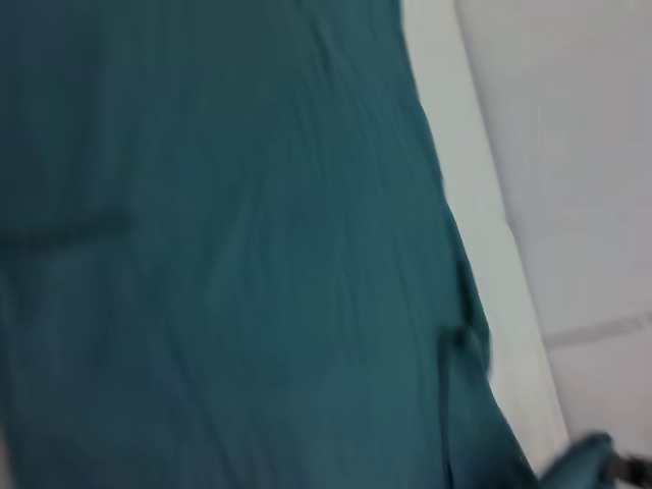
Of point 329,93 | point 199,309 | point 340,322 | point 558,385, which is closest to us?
point 199,309

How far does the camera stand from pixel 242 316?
303mm

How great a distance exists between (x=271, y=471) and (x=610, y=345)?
2.161 ft

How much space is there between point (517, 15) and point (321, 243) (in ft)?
2.449

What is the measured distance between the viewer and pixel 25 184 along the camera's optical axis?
0.221m

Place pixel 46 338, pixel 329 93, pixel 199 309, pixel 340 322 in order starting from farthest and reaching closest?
1. pixel 329 93
2. pixel 340 322
3. pixel 199 309
4. pixel 46 338

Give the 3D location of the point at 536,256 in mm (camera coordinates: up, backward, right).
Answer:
(-11, -884, 308)

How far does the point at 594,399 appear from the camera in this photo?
809 millimetres

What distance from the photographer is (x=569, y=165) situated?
0.884 meters

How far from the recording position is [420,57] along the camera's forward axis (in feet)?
2.436

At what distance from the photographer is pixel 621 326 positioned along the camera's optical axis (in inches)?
31.77

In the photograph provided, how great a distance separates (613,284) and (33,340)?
78.2 cm

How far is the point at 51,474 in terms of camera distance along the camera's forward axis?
0.654 feet

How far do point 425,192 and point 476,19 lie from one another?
1.773ft

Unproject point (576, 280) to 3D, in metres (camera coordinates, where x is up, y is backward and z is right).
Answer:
(-0.043, -0.848, 0.349)

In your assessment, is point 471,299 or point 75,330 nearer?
point 75,330

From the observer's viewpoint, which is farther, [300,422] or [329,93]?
[329,93]

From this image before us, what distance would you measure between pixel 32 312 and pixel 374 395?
0.240 m

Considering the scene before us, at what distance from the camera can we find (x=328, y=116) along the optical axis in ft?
1.513

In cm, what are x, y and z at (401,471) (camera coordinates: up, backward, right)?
(-14.1, -39.5, 5.3)

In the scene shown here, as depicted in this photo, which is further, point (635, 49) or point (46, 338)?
point (635, 49)

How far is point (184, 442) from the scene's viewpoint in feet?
0.805

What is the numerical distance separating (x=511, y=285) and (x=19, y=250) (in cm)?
68.4
